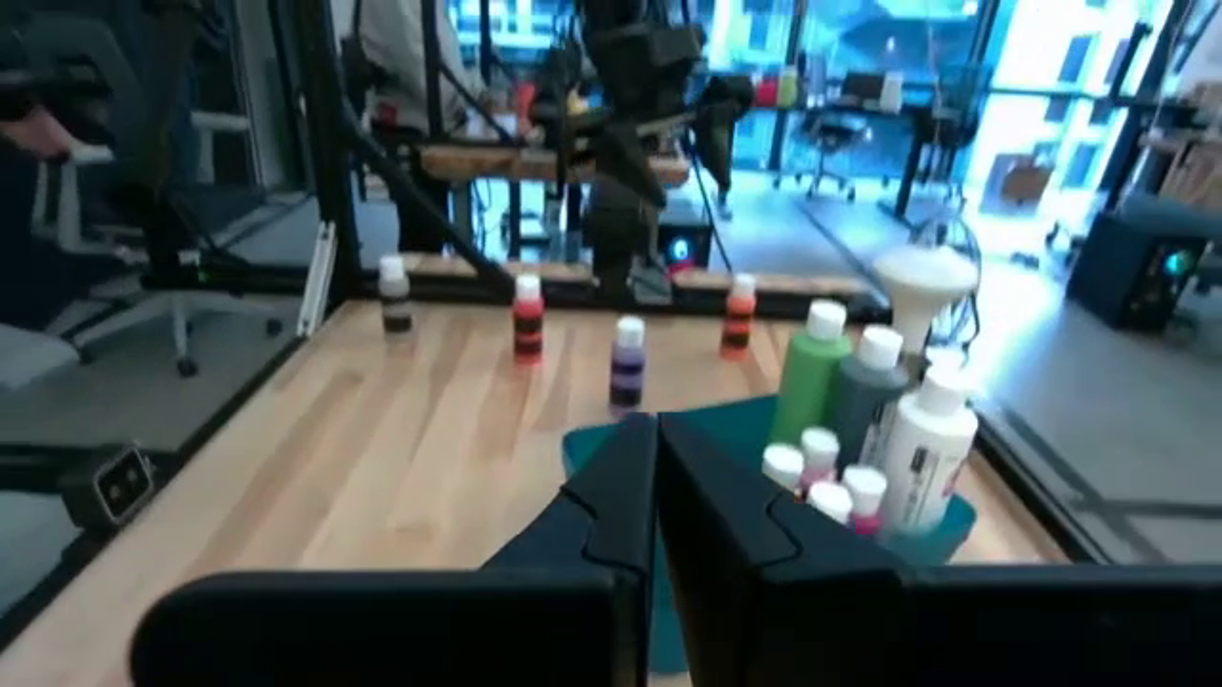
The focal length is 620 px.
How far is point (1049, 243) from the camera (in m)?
3.61
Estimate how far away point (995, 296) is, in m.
3.09
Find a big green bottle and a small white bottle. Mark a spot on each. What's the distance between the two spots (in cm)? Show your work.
Big green bottle: pixel (821, 346), depth ≈ 47.7 cm
Small white bottle: pixel (936, 426), depth ≈ 39.0 cm
Gap across the image ≈ 6.6 cm
Depth gap = 47.7 - 39.0 = 8.7 cm
Straight-line distance = √(gap across the image² + depth gap²) = √(6.6² + 8.7²) = 10.9 cm
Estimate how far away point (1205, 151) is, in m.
2.56
